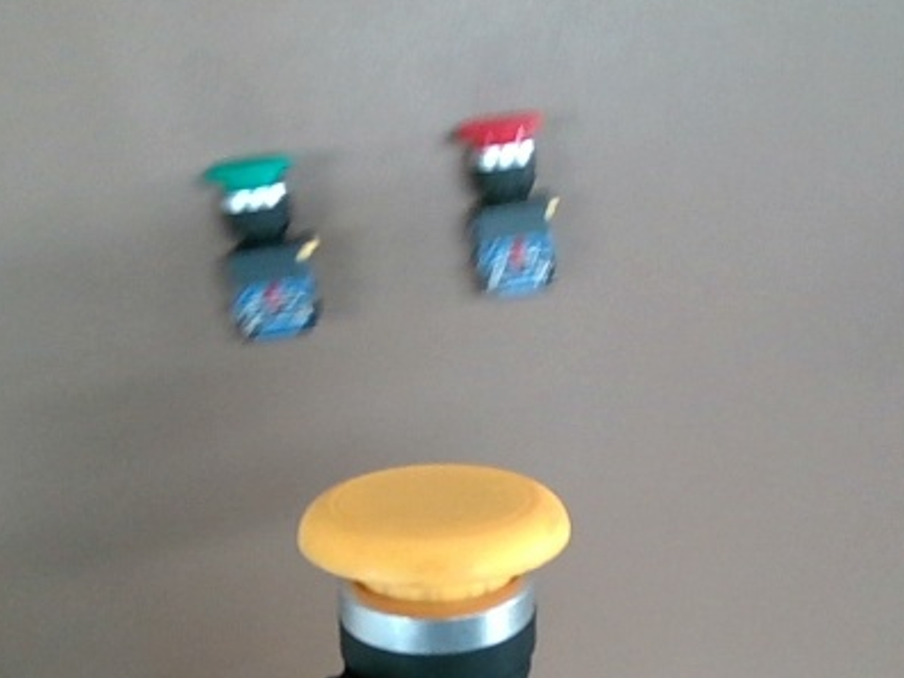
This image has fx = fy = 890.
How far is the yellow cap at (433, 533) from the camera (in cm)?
12.9
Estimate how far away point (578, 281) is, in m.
0.44
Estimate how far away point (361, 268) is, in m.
0.42
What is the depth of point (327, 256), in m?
0.42
